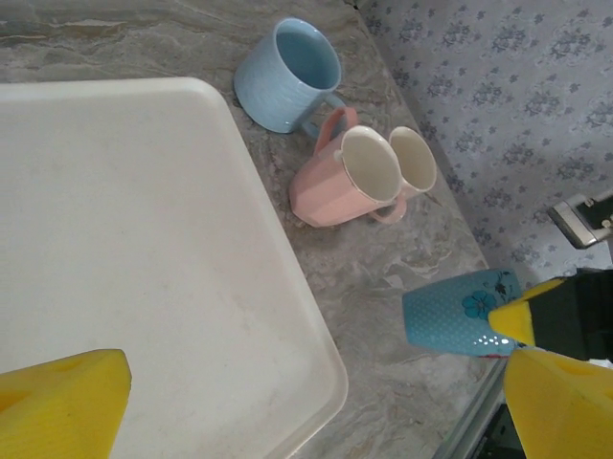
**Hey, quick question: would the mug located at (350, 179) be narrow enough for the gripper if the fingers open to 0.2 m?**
Yes.

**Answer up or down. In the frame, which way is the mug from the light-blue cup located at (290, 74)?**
down

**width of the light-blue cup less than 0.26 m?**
Yes.

